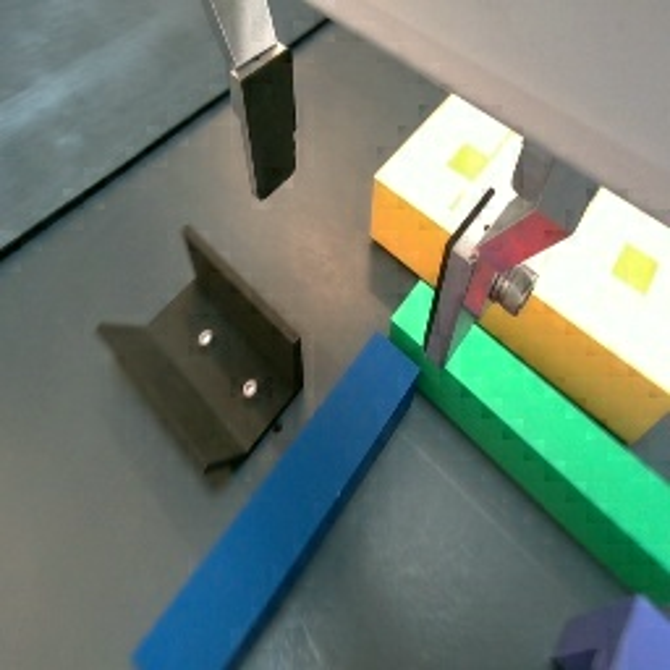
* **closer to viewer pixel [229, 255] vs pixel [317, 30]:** pixel [229, 255]
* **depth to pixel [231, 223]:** 14.9 in
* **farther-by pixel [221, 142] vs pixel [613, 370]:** 6.7 in
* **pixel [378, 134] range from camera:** 17.2 in
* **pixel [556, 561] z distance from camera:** 9.9 in
